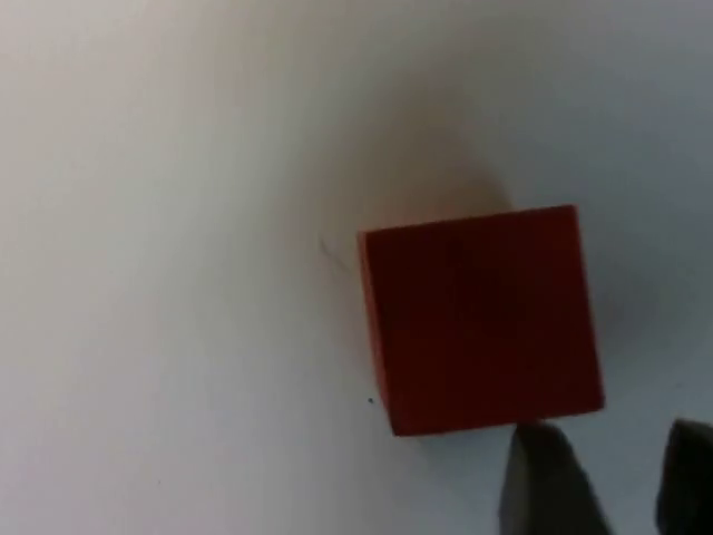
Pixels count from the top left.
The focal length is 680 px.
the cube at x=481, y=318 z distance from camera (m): 0.15
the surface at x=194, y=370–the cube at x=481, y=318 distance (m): 0.09
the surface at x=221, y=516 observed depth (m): 0.19
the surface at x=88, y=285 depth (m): 0.19
